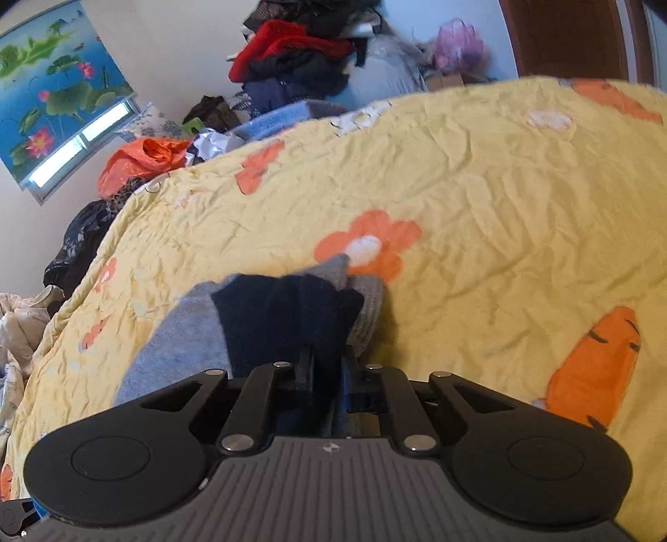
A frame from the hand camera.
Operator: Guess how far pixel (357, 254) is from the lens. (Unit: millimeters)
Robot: Around 256 millimeters
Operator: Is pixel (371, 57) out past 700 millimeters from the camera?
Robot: Yes
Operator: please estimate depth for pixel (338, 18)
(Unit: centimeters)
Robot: Around 123.6 centimeters
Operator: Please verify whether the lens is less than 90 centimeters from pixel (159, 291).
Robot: Yes
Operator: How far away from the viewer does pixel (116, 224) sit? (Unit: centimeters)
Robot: Around 62.0 centimeters
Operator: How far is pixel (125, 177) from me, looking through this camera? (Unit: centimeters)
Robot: Around 82.7 centimeters
